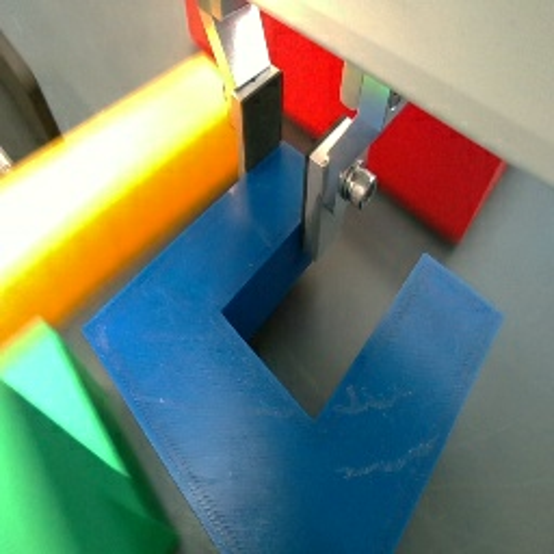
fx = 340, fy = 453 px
farther item, the spot at pixel (239, 377) vs the spot at pixel (156, 252): The spot at pixel (156, 252)
farther item, the spot at pixel (189, 496) vs the spot at pixel (53, 455): The spot at pixel (189, 496)
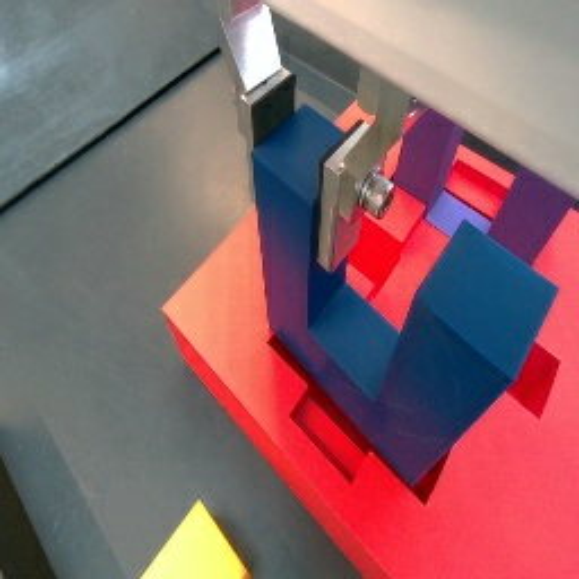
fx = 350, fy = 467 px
farther item, the spot at pixel (254, 168) vs the spot at pixel (116, 552): The spot at pixel (116, 552)
farther item, the spot at pixel (206, 446) vs the spot at pixel (268, 100): The spot at pixel (206, 446)
